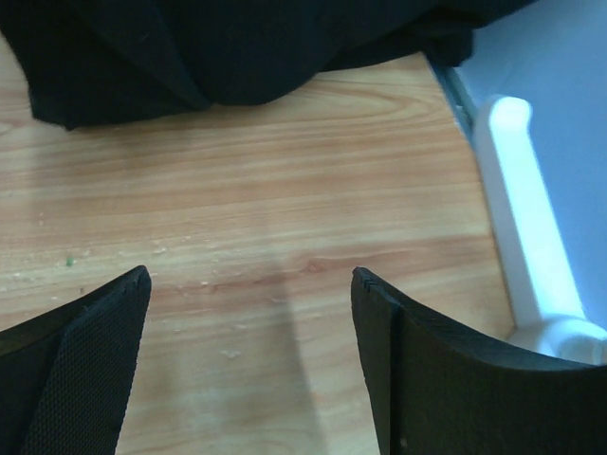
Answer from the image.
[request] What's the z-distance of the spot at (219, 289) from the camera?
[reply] 20.4 cm.
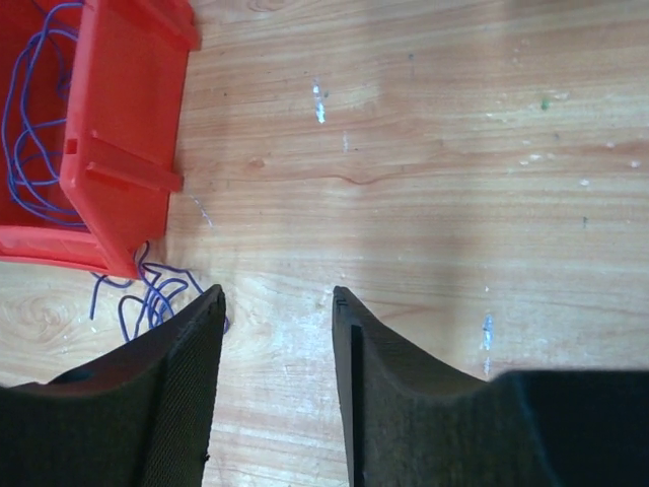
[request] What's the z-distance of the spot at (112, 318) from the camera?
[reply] 26.2 cm.
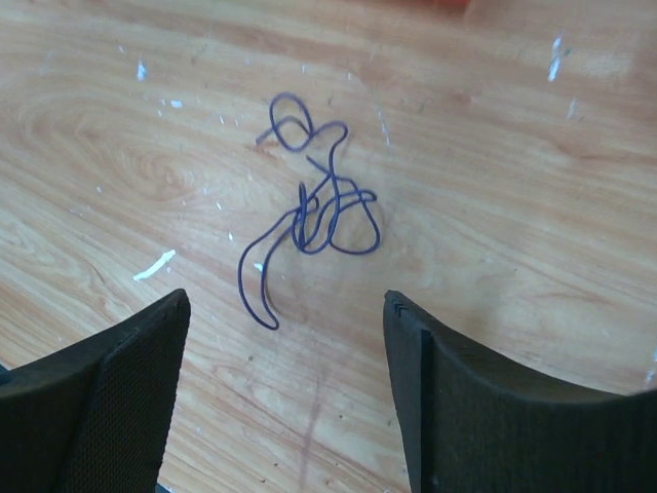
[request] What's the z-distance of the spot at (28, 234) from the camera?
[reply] 30.4 cm.
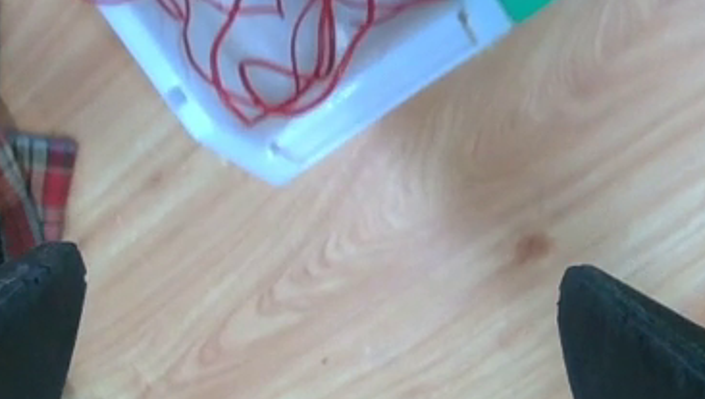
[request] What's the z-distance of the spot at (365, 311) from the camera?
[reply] 41.1 cm.
